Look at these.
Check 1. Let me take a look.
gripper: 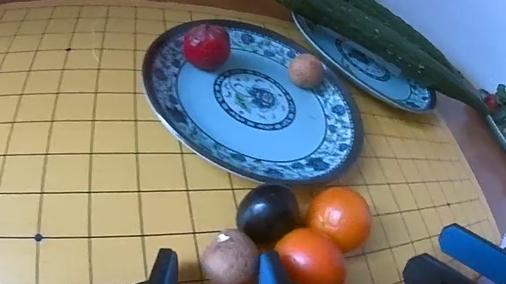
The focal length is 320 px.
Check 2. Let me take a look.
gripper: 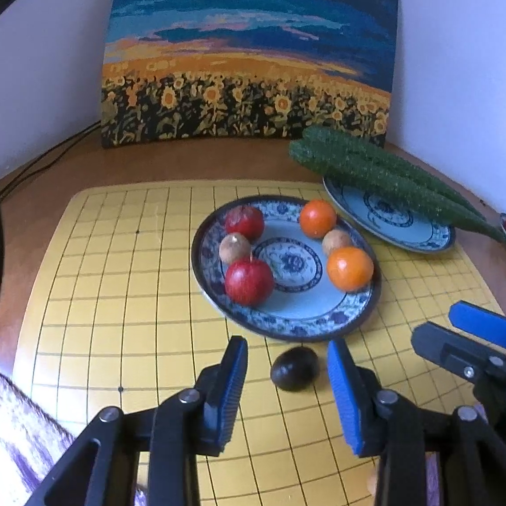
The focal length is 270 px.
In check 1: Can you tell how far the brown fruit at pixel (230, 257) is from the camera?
Approximately 12.0 centimeters
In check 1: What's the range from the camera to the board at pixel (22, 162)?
Approximately 13.6 centimeters
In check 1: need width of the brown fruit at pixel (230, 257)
Approximately 2.3 centimeters
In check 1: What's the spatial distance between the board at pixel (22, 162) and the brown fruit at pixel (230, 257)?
Approximately 11.0 centimeters
